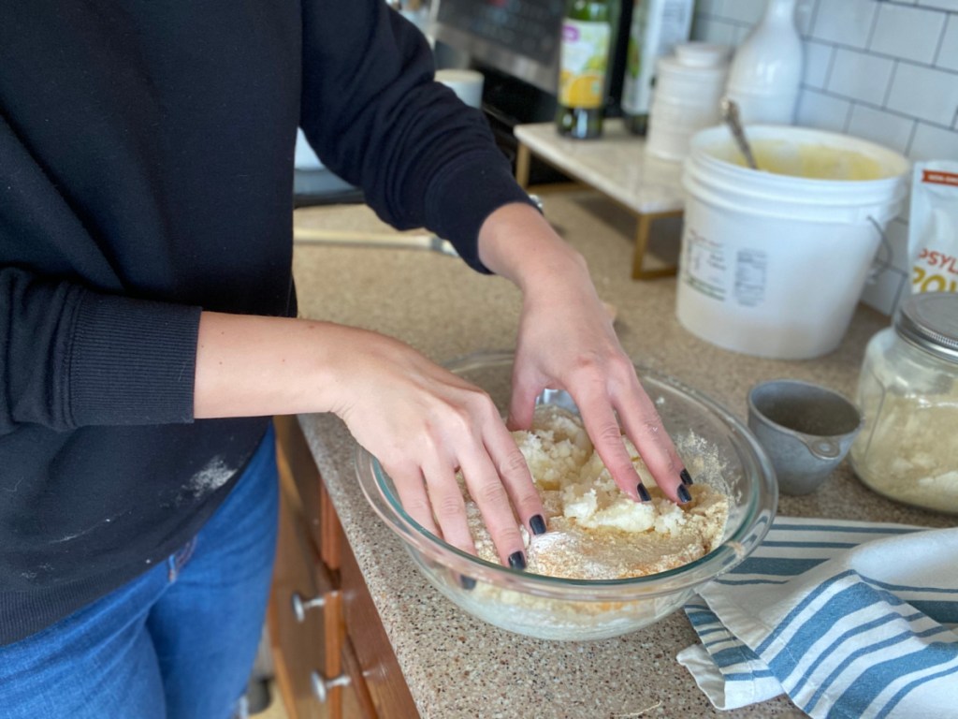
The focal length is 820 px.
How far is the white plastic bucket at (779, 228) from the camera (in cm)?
90.4
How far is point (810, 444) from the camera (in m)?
0.711
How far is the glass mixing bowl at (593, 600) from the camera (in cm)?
53.0
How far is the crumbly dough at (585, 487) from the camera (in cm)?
55.7
